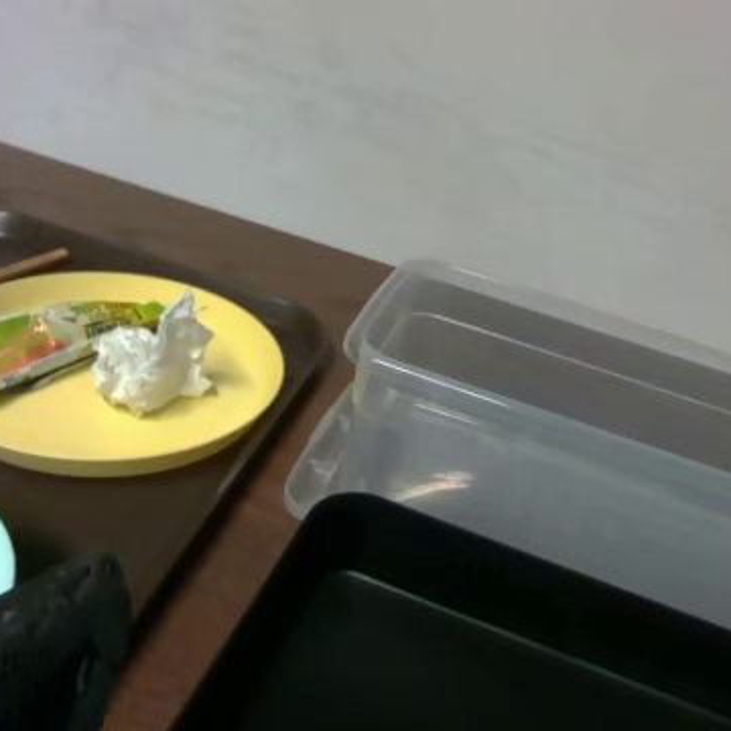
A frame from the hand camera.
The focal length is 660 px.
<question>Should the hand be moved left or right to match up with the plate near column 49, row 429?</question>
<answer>Left.</answer>
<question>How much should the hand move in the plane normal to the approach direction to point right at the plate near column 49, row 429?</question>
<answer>19.4 cm left / 9.3 cm down.</answer>
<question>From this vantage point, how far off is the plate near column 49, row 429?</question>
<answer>About 32.4 cm.</answer>
